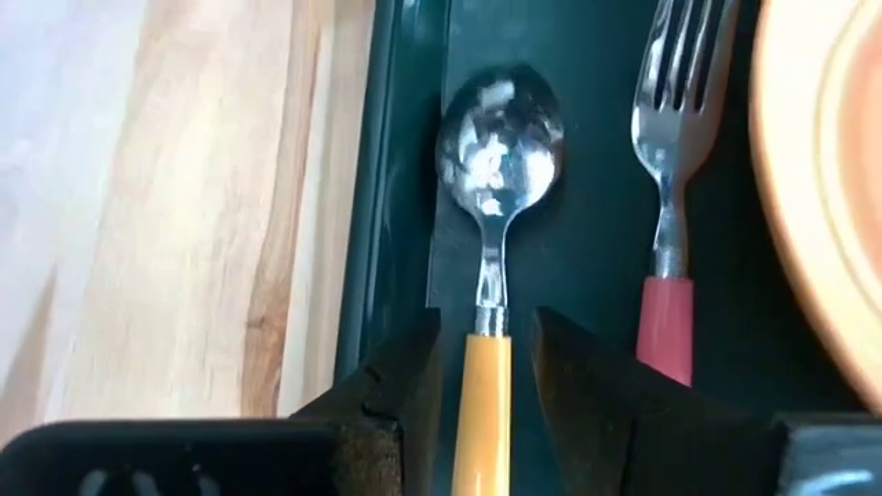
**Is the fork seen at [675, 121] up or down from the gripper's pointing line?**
up

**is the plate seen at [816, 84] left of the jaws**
no

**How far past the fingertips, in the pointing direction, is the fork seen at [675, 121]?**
0.042 metres

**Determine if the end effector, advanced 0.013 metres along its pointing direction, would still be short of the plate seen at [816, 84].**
yes

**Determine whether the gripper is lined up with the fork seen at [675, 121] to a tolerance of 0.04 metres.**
no

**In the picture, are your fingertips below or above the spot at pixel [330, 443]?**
above

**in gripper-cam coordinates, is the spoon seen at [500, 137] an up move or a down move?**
up

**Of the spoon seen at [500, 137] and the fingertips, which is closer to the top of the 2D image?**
the spoon seen at [500, 137]

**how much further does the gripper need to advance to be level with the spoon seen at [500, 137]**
0.044 metres

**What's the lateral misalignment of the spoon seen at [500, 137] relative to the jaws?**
right by 0.006 metres

